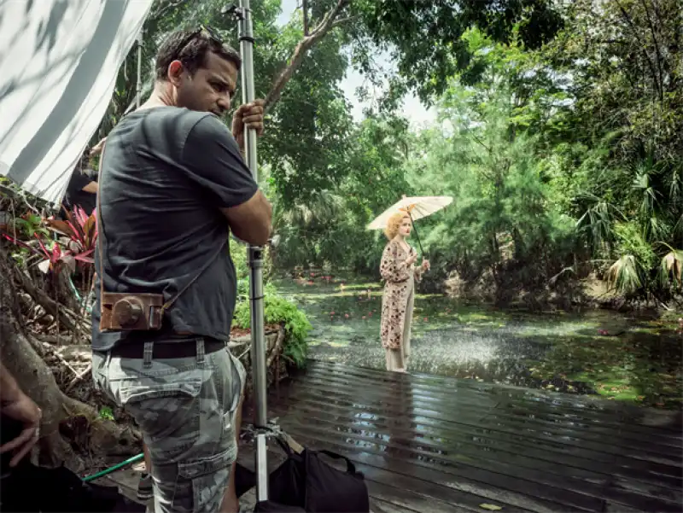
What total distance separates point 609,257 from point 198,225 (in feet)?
39.3

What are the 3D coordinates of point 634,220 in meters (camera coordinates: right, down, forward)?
(5.78, -0.71, 10.46)

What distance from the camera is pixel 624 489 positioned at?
267 centimetres

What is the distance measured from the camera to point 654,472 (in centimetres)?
286

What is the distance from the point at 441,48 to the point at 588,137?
782 cm

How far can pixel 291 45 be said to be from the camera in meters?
10.1

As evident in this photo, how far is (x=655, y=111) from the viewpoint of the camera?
36.4ft

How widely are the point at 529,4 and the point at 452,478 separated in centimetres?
443

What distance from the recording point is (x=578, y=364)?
7043 mm

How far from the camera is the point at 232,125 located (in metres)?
1.87

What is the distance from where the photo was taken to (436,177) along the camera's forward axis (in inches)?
599

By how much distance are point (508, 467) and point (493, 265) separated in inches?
494

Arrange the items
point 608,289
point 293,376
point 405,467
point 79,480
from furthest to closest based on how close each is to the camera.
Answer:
point 608,289, point 293,376, point 405,467, point 79,480

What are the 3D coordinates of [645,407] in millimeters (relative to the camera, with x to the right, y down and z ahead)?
(2208, 1096, 3852)

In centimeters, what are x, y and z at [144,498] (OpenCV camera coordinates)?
(-90, 110, 243)

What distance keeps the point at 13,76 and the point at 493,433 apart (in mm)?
3251

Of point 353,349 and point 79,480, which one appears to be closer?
point 79,480

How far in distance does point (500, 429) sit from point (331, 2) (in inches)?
327

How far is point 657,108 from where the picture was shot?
10992 millimetres

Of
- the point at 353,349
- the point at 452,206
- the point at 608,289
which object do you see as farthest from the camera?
the point at 452,206

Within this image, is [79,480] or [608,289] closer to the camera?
[79,480]

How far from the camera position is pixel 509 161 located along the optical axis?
14242 mm

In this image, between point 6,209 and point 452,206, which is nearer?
point 6,209
